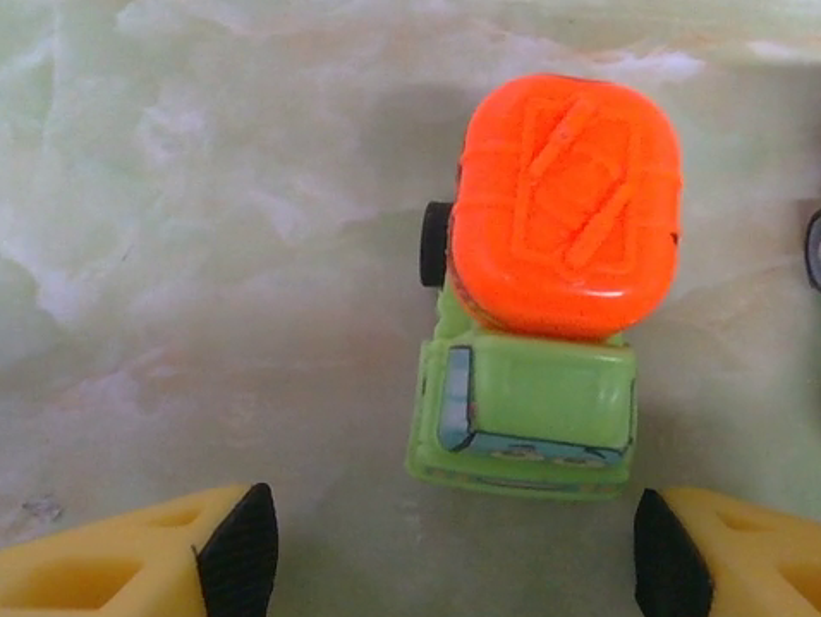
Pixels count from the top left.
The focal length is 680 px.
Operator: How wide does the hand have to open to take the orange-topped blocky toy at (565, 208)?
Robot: 0.9 inches
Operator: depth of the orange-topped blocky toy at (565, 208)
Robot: 2.8 inches
